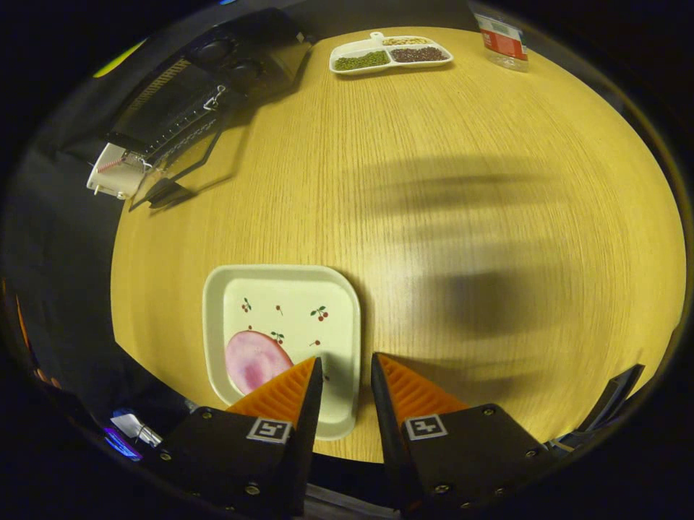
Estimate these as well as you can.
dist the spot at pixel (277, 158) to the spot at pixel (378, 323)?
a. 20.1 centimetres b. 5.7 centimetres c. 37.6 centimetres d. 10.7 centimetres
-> a
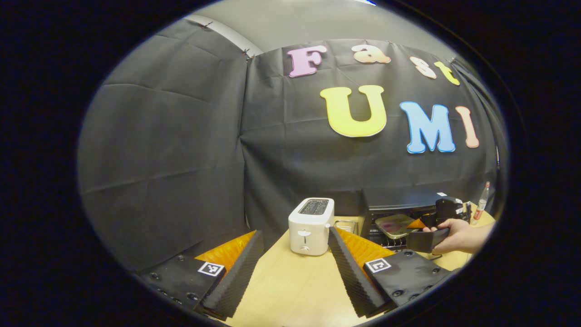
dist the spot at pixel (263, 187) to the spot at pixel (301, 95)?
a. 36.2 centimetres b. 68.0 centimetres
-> b
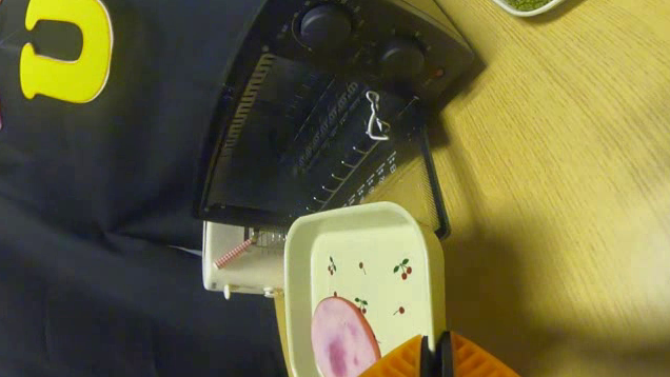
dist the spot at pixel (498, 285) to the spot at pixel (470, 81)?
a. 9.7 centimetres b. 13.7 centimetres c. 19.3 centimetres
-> c
